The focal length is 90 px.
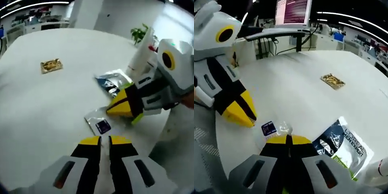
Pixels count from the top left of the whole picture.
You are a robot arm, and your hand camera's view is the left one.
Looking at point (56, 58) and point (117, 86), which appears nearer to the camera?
point (117, 86)

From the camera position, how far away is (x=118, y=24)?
2.093m

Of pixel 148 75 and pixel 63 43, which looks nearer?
pixel 148 75

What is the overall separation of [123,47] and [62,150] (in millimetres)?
720

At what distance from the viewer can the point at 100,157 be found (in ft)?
0.364

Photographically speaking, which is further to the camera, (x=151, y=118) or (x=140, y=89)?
(x=151, y=118)

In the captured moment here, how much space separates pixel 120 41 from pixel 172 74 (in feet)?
2.836

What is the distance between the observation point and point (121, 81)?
0.247 metres

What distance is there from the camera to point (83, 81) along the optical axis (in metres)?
0.210

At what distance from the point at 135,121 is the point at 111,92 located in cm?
9.1

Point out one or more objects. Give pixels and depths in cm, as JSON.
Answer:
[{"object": "potted plant", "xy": [136, 34], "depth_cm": 76.6}]

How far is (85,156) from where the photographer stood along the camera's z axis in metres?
0.061

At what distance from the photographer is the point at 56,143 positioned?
0.357ft

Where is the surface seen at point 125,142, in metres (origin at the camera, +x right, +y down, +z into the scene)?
(0.029, 0.049, 0.079)

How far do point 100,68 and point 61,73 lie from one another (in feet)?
0.416

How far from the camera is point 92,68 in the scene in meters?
0.257

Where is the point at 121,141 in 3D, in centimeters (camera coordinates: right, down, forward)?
(2.6, 4.9, 8.2)

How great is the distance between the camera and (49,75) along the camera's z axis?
0.633 feet
